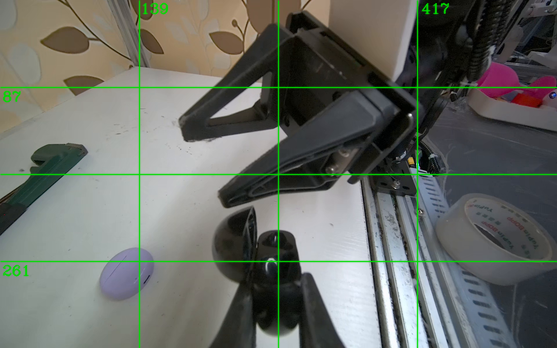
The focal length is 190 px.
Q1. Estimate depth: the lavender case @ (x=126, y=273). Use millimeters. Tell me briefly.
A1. Approximately 208 mm.

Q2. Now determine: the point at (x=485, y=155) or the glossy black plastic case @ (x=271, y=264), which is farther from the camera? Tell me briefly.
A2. The point at (x=485, y=155), it's more distant.

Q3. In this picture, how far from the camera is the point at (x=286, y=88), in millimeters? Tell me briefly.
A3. That's 138 mm.

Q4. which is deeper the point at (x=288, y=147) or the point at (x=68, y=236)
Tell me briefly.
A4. The point at (x=68, y=236) is deeper.

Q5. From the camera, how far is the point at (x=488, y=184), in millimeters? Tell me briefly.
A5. The camera is 341 mm from the point at (x=488, y=184).

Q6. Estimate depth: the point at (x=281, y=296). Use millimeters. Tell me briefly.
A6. Estimated at 71 mm.

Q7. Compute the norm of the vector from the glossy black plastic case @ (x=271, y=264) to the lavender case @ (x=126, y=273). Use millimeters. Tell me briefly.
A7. That's roughly 213 mm.

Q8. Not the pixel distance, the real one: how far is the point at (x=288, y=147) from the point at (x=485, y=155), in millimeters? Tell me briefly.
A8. Roughly 519 mm in a straight line.

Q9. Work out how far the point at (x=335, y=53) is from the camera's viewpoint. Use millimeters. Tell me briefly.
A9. Somewhere near 107 mm.

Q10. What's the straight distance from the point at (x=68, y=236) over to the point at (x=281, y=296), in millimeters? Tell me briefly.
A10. roughly 330 mm

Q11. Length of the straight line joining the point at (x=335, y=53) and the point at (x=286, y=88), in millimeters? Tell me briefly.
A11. Straight line: 40 mm.

